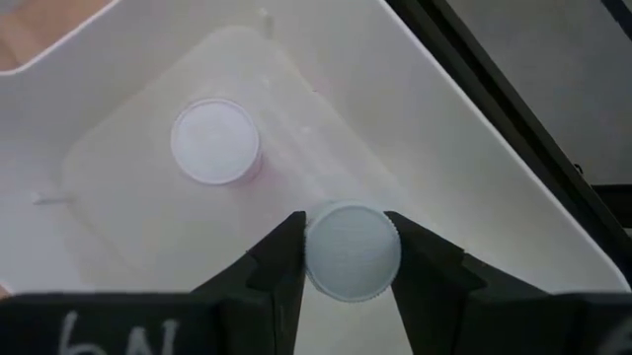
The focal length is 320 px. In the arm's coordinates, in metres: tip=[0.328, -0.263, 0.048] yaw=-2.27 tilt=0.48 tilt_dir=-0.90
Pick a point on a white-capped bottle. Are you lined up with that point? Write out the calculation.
White-capped bottle: at (353, 250)
Going straight down, the gripper lands at: (349, 232)
Error right in the image ≈ -0.005 m
Error up in the image ≈ -0.004 m
Image right, in the arm's axes = (cos(yaw), sin(yaw)) = (cos(-2.27), sin(-2.27)) = (-0.644, -0.765)
Image up, in the arm's axes = (-sin(yaw), cos(yaw)) = (0.765, -0.644)
Move = error right · image right + error up · image up = -0.005 · (-0.644, -0.765) + (-0.004) · (0.765, -0.644) = (0.000, 0.006) m
Target = tip + move = (0.328, -0.263) + (0.000, 0.006) = (0.328, -0.257) m
Length of the move = √(0.000² + 0.006²) = 0.006 m
Lined up (within 0.02 m)? 0.006 < 0.02, so yes
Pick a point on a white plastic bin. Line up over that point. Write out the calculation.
White plastic bin: at (474, 128)
Going straight down, the gripper lands at: (349, 232)
Error right in the image ≈ 0.033 m
Error up in the image ≈ 0.030 m
Image right, in the arm's axes = (cos(yaw), sin(yaw)) = (cos(-2.27), sin(-2.27)) = (-0.644, -0.765)
Image up, in the arm's axes = (-sin(yaw), cos(yaw)) = (0.765, -0.644)
Move = error right · image right + error up · image up = 0.033 · (-0.644, -0.765) + 0.030 · (0.765, -0.644) = (0.002, -0.045) m
Target = tip + move = (0.328, -0.263) + (0.002, -0.045) = (0.330, -0.308) m
Length of the move = √(0.002² + (-0.045)²) = 0.045 m
Already lined up (within 0.02 m)? 0.045 ≥ 0.02, so no
